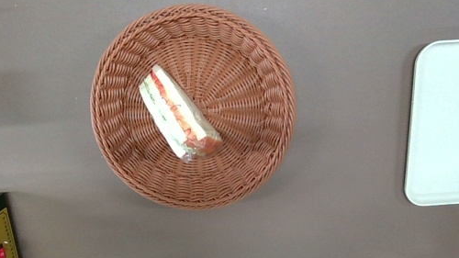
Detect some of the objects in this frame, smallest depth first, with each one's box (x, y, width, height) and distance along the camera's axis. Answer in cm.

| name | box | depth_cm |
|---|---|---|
| wrapped sandwich | [140, 65, 82, 97] | 45.2 |
| round wicker basket | [91, 5, 204, 203] | 53.6 |

